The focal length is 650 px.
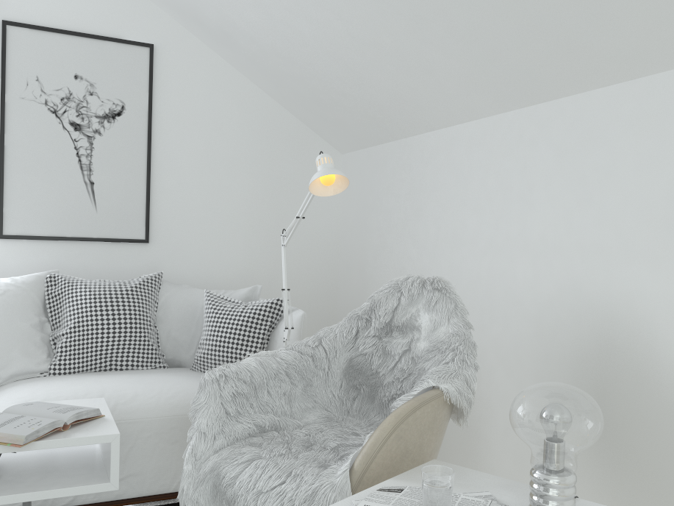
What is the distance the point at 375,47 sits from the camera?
274 centimetres

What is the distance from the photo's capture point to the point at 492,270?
269 centimetres

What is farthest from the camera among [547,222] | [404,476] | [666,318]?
[547,222]

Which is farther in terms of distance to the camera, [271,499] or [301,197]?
[301,197]

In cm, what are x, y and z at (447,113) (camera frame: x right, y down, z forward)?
(49, -62, 290)

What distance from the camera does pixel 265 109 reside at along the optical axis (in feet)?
12.6

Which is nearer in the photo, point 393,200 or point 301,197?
point 393,200

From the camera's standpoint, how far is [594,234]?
2.20 m

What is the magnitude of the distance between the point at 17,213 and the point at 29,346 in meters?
0.82

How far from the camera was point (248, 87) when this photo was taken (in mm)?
3794

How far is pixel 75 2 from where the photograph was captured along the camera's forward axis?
3.40m

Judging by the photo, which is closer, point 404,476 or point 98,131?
point 404,476

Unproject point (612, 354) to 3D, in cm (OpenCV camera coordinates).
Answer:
(91, 33, 212)

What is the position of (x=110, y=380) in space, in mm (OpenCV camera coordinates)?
(-943, 532, 2732)

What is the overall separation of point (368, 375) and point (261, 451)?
51 centimetres

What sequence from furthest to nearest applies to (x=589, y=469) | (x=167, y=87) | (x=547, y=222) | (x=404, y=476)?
(x=167, y=87) → (x=547, y=222) → (x=589, y=469) → (x=404, y=476)

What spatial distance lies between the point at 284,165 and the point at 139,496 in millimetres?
2052

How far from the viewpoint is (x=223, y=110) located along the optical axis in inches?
147

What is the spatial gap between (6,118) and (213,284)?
1.34 m

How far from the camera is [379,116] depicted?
330cm

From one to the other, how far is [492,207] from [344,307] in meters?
1.50

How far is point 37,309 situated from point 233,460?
5.17 ft

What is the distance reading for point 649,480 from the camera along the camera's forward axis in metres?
1.97
